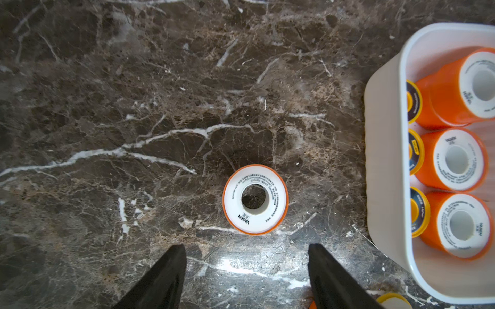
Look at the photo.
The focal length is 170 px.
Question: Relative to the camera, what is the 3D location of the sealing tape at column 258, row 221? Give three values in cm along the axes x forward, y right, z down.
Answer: 18.9, 1.4, 6.9

